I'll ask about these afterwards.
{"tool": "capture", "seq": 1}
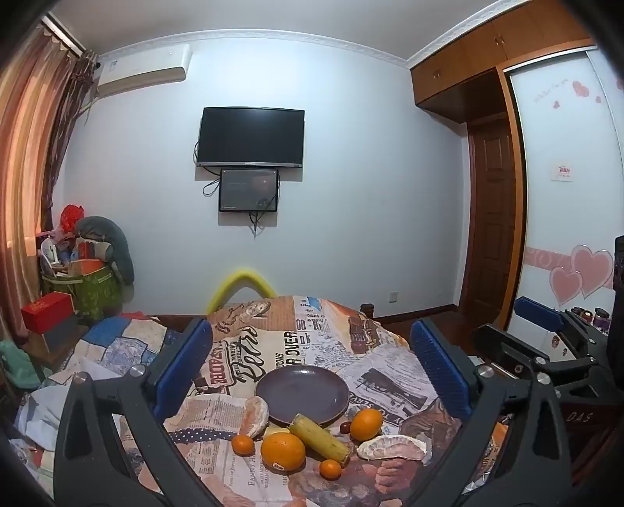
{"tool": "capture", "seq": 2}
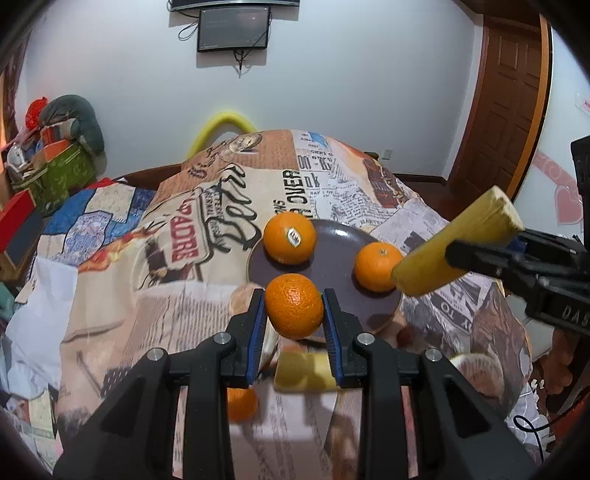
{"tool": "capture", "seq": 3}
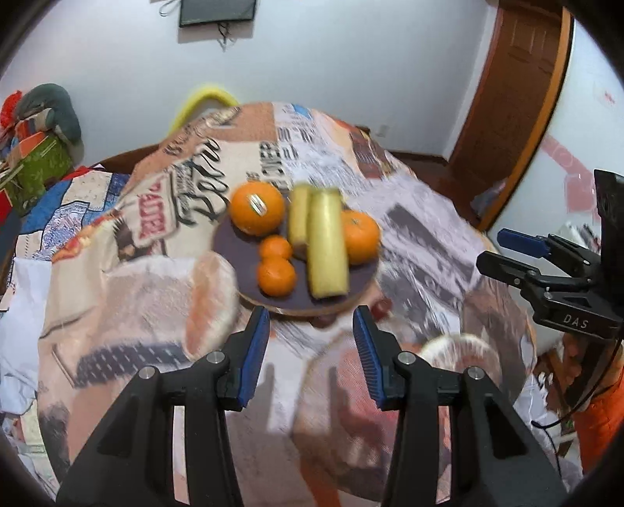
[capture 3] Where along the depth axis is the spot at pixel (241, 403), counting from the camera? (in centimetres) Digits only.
6

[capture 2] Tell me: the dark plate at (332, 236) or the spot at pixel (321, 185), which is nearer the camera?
dark plate at (332, 236)

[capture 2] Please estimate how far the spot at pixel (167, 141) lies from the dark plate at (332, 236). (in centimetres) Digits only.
136

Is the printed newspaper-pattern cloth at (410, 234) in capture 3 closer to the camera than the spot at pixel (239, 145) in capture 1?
Yes

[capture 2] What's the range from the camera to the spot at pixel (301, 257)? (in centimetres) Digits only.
27

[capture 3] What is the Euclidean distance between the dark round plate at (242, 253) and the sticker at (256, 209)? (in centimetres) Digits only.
5

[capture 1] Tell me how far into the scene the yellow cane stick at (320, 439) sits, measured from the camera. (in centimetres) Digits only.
27

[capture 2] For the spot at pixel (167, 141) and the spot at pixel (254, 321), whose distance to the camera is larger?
spot at pixel (167, 141)

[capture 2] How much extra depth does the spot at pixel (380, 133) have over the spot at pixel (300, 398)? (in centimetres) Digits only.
139

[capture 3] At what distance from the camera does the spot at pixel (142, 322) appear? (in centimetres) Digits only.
18

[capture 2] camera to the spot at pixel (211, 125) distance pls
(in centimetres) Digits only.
118

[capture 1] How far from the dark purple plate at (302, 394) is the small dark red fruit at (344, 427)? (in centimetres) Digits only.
13

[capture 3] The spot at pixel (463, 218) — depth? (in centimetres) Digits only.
150

